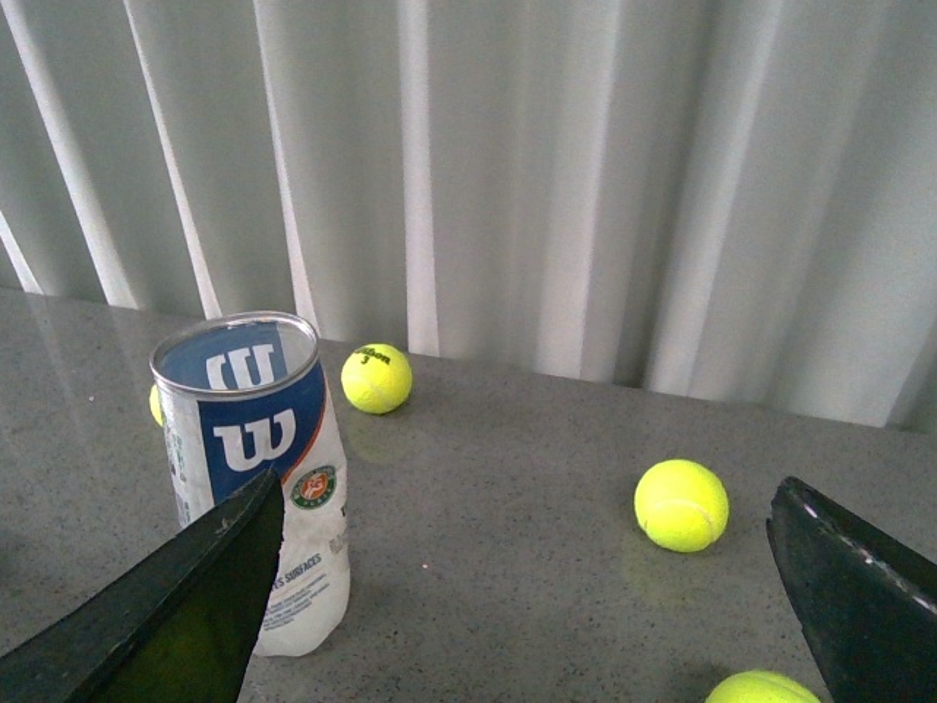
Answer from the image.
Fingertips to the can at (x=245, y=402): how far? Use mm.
Approx. 177 mm.
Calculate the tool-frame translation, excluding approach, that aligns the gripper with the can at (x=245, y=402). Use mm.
Left by 103 mm, down by 69 mm.
